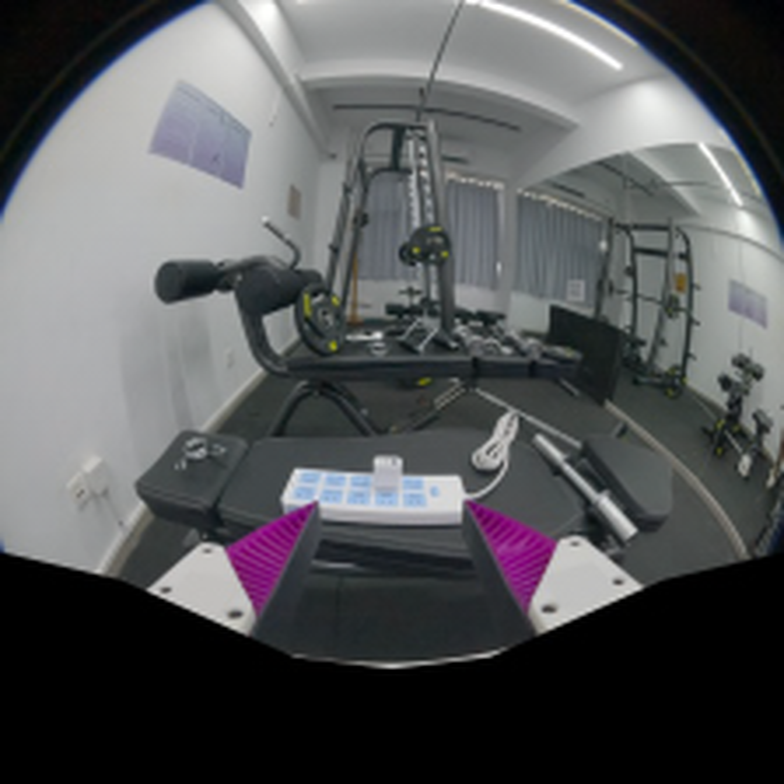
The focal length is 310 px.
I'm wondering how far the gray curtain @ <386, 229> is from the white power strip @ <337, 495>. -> 178.1 inches.
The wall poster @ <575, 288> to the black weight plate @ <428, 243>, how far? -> 66.0 inches.
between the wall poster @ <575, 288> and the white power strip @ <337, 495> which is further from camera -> The wall poster.
